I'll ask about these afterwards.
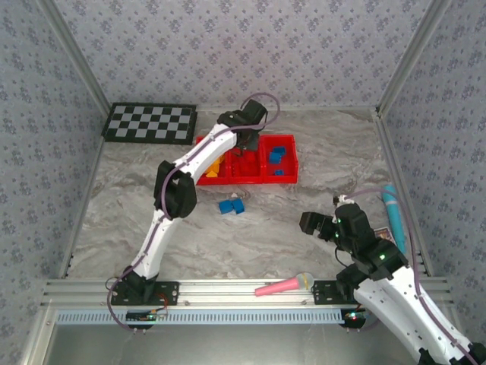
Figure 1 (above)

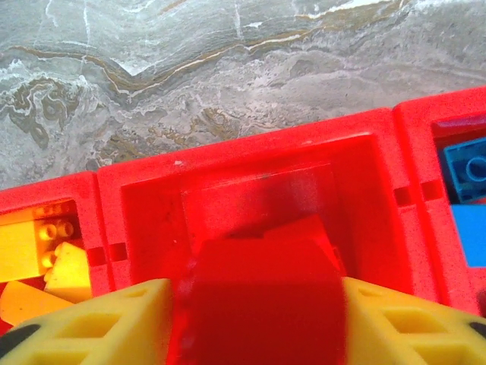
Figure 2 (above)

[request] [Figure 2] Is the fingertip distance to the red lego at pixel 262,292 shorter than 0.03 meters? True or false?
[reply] true
